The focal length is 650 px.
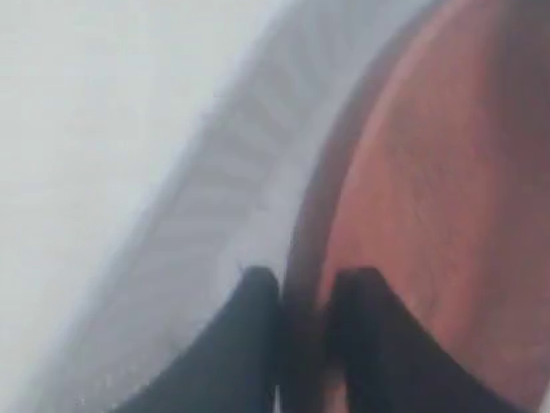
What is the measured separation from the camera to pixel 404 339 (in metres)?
0.090

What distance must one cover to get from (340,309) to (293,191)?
111mm

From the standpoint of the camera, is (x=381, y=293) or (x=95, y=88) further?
(x=95, y=88)

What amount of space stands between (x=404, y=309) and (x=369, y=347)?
0.44 inches

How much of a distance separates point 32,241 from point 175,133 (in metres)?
0.065

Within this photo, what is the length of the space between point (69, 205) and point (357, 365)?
0.173m

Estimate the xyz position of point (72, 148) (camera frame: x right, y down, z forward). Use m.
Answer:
(-0.074, -0.022, 0.248)

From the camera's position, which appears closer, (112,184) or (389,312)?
(389,312)

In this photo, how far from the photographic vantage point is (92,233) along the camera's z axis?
0.808 ft

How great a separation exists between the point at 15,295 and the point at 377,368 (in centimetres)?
19.8

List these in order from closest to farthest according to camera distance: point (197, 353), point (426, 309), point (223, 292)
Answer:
1. point (197, 353)
2. point (426, 309)
3. point (223, 292)

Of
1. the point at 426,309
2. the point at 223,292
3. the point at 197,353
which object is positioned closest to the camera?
the point at 197,353

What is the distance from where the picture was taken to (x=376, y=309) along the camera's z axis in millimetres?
98

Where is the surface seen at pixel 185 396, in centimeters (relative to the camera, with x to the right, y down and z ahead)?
(-1.0, 2.1, 7.6)

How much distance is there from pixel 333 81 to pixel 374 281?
0.413ft

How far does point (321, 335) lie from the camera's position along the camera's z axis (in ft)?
0.347

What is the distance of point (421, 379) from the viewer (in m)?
0.079

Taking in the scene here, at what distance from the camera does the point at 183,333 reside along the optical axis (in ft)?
0.762

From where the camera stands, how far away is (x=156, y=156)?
0.799ft

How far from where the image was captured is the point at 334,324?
109mm

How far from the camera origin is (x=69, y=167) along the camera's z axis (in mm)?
248

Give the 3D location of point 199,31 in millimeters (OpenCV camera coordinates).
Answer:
(-29, -66, 245)

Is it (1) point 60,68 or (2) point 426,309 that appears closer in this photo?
(2) point 426,309
